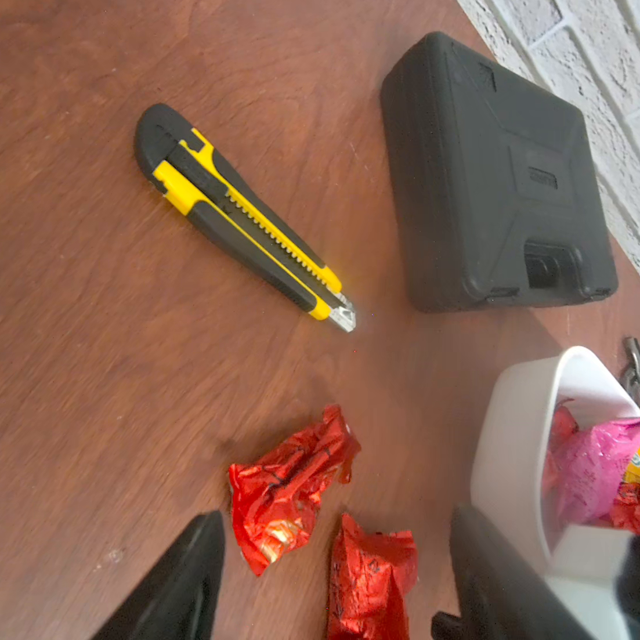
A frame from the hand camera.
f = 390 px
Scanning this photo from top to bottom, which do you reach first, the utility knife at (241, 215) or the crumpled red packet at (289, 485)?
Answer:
the utility knife
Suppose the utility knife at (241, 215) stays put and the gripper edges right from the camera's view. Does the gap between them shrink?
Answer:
no
